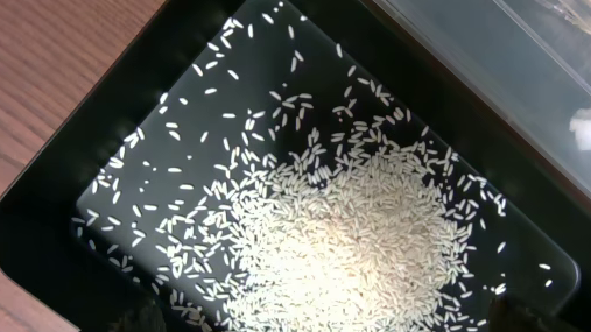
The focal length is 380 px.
<question>Is the spot at pixel (8,319) less than 10 centimetres out from the lens?
1) No
2) Yes</question>
<answer>1</answer>
<question>Calculate the distance from the spot at pixel (398,239) to the spot at pixel (8,319).
1) 21 centimetres
2) 61 centimetres
3) 36 centimetres</question>
<answer>1</answer>
<question>How much distance separates the camera from the spot at pixel (67,260)?
1) 10 centimetres
2) 20 centimetres</question>
<answer>2</answer>
<question>How far from the camera would you say the spot at pixel (440,30) is?
1) 32 centimetres
2) 11 centimetres
3) 19 centimetres</question>
<answer>3</answer>
<question>Estimate the camera's range to the spot at pixel (398,239).
1) 20 centimetres
2) 30 centimetres</question>
<answer>1</answer>
<question>camera to the spot at pixel (41,6) distance pls
1) 20 centimetres
2) 11 centimetres</question>
<answer>1</answer>
